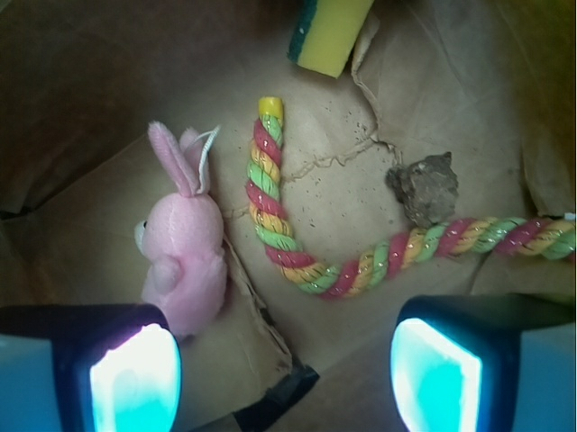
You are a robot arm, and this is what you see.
**Where along the depth axis is the spot at (340, 44), counting from the camera?**
The camera is 0.128 m from the spot at (340, 44).

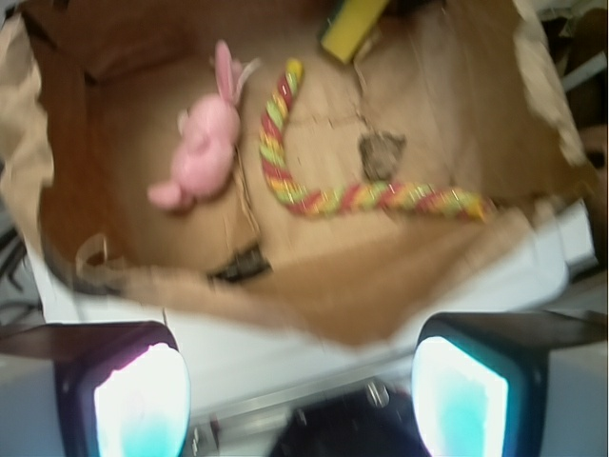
**Where along the depth axis is the spot at (219, 331), counting from the camera?**
The camera is 0.236 m from the spot at (219, 331).

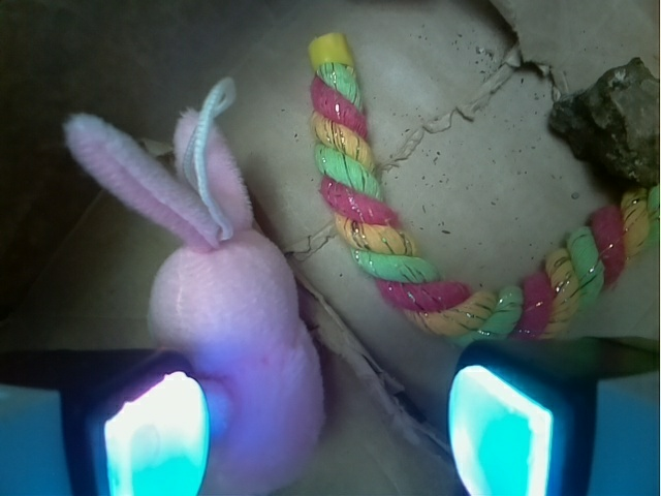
**Where along the depth axis is the spot at (316, 210), counting from the camera?**
The camera is 0.110 m from the spot at (316, 210).

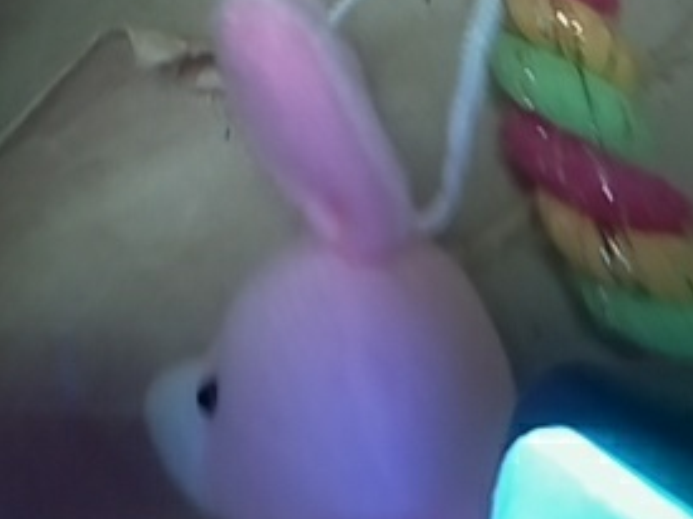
**Where along the depth axis is the spot at (137, 195), counting from the camera?**
The camera is 0.118 m from the spot at (137, 195).

